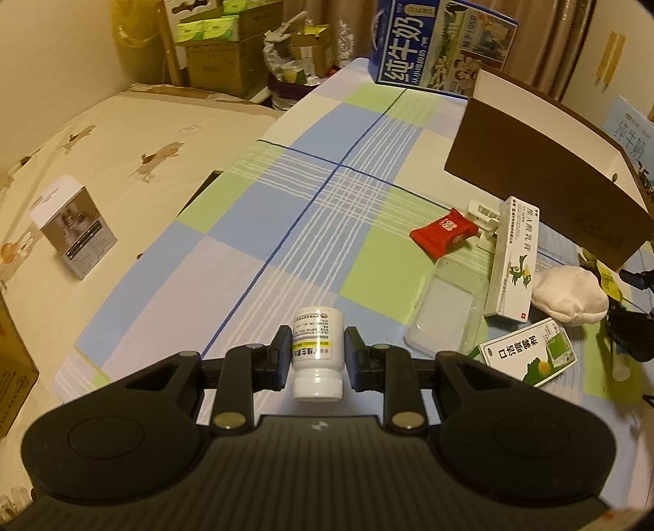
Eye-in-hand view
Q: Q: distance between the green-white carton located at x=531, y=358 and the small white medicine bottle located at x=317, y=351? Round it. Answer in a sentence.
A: Measured in 3D, the distance from the green-white carton located at x=531, y=358 to the small white medicine bottle located at x=317, y=351 is 20 centimetres.
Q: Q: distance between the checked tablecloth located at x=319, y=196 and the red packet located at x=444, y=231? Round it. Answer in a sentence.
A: Measured in 3D, the distance from the checked tablecloth located at x=319, y=196 to the red packet located at x=444, y=231 is 14 centimetres.
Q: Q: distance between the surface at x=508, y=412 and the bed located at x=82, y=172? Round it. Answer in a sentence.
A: Measured in 3D, the distance from the surface at x=508, y=412 to the bed located at x=82, y=172 is 116 centimetres.
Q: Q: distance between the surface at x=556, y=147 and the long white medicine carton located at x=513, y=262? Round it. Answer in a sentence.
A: Measured in 3D, the distance from the surface at x=556, y=147 to the long white medicine carton located at x=513, y=262 is 17 centimetres.
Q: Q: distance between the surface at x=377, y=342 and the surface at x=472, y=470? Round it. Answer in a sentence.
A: Measured in 3D, the distance from the surface at x=377, y=342 to the surface at x=472, y=470 is 21 centimetres.
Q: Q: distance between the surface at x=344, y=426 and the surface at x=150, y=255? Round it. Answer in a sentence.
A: Measured in 3D, the distance from the surface at x=344, y=426 to the surface at x=150, y=255 is 28 centimetres.
